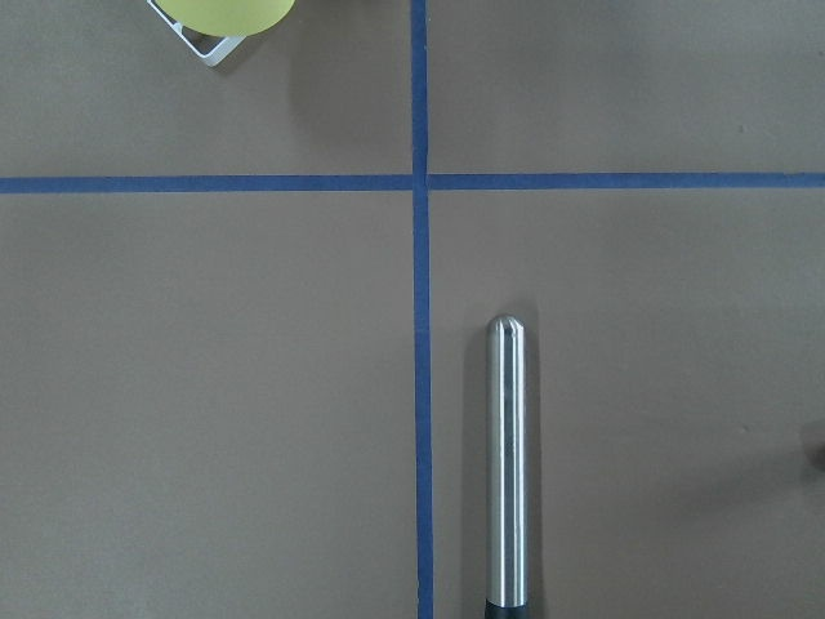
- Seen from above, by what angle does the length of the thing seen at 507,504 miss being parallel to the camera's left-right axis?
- 90 deg
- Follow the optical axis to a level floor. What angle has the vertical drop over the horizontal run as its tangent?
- 88 deg
